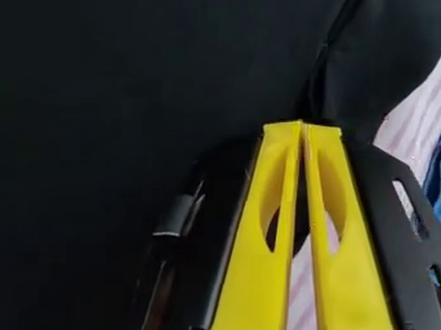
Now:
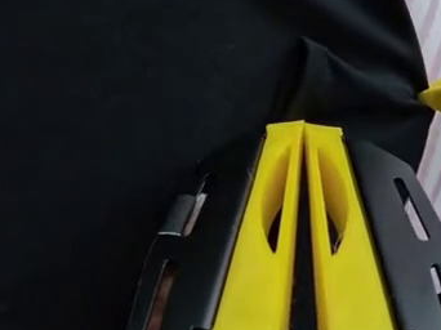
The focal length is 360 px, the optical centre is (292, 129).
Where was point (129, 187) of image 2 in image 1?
out of view
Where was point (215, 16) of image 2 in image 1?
out of view
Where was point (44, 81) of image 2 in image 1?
out of view
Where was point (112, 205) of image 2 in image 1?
out of view
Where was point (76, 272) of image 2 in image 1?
out of view
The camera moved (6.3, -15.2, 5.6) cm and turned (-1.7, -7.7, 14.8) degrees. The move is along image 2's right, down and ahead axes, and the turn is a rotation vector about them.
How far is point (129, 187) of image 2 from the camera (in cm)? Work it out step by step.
In image 1: out of view, so can't triangulate
Depth by eye ≈ 12.1 cm
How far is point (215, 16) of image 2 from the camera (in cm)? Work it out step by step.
In image 1: out of view, so can't triangulate
Depth by eye ≈ 13.8 cm
